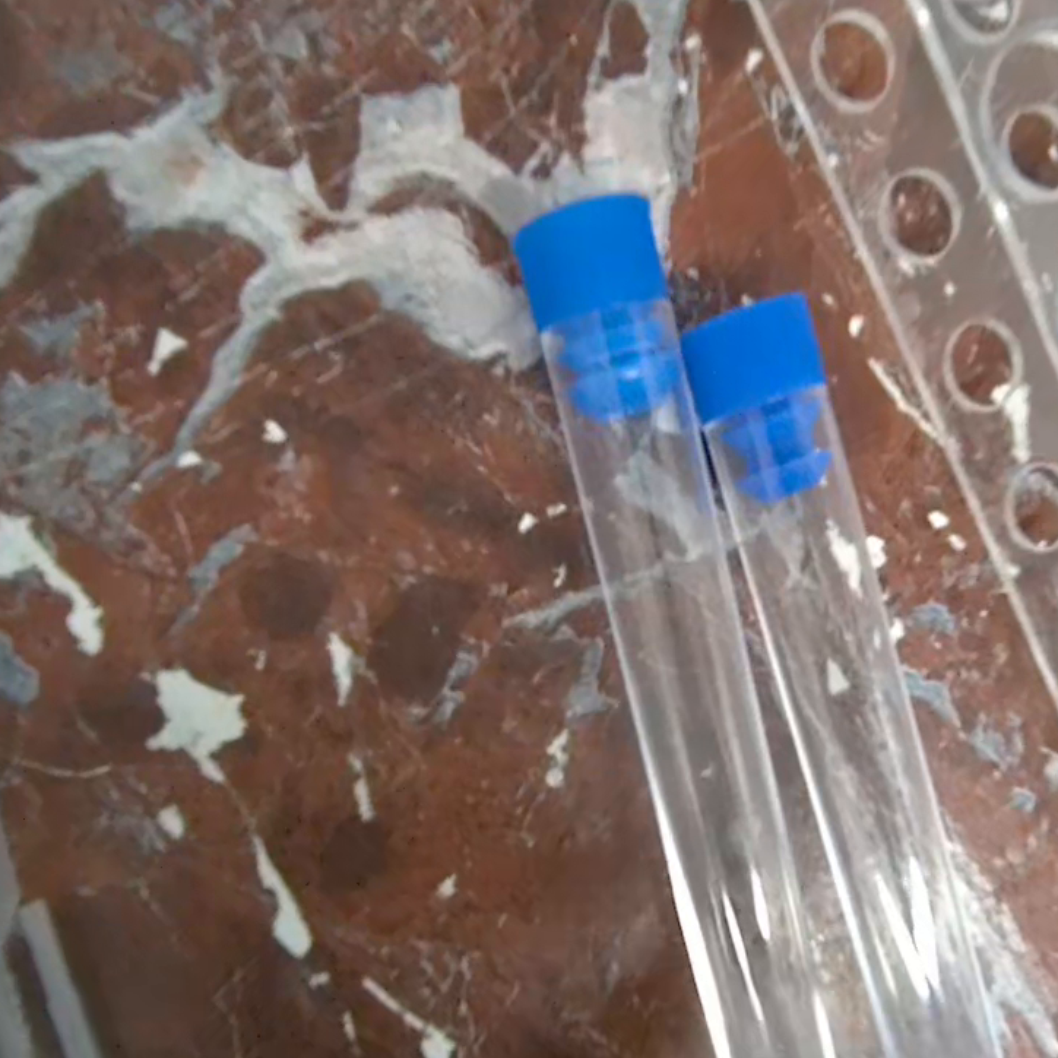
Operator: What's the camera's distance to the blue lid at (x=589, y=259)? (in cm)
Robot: Approximately 10.7 cm
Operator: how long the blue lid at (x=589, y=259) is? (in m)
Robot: Approximately 0.015 m
